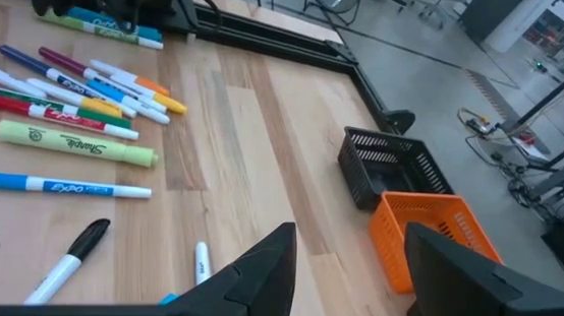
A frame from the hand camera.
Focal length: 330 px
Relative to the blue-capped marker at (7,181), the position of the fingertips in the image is lower.
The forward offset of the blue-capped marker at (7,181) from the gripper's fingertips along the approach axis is 14.0cm.
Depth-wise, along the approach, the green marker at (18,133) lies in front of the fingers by 17.9cm.
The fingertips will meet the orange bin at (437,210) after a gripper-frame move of 15.3cm to the right, 15.3cm down and 32.1cm forward.
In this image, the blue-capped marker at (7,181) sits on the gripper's left.
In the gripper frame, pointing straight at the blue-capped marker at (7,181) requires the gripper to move down.
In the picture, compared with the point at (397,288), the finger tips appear higher.
